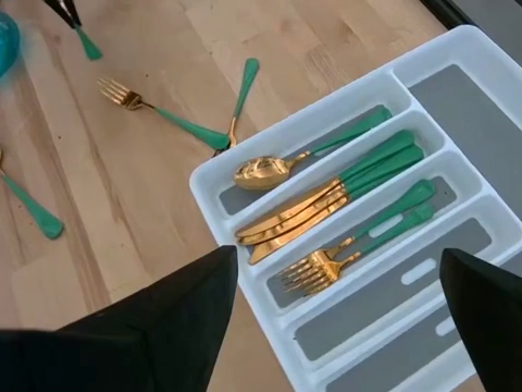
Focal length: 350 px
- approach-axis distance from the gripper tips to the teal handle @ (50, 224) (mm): 275
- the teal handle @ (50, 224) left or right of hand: left
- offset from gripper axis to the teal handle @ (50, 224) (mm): 312 left, then 118 down
